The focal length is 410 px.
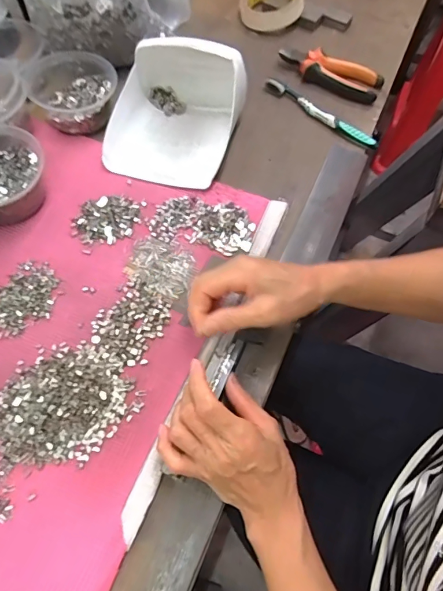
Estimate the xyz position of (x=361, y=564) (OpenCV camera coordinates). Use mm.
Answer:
(168, 322, 489)

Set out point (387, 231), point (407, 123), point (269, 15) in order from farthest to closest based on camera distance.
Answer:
point (407, 123) > point (387, 231) > point (269, 15)

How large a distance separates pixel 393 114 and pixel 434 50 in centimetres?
20.6

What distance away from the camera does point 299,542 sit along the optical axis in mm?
336

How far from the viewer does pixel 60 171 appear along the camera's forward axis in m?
0.509

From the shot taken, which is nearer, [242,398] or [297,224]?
[242,398]

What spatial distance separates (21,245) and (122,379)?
20.5 cm

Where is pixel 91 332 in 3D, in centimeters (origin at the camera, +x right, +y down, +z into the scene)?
(-13.5, 3.9, 42.2)

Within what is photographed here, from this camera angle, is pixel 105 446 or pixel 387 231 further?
pixel 387 231

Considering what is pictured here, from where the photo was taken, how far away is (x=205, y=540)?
0.356 metres

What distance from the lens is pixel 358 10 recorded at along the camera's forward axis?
658 millimetres

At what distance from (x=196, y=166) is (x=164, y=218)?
83mm

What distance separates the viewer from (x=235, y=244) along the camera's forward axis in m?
0.463

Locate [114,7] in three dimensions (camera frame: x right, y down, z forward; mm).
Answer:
(-135, -365, 518)

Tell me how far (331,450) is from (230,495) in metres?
0.280

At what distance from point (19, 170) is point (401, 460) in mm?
569

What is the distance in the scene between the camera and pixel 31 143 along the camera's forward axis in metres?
0.465

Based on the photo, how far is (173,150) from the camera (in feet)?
1.752

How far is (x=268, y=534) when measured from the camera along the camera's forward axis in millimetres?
341

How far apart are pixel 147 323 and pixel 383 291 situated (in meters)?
0.235

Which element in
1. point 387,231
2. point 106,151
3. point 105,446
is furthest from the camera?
point 387,231

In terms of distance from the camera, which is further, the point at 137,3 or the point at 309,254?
the point at 137,3

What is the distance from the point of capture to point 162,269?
451mm
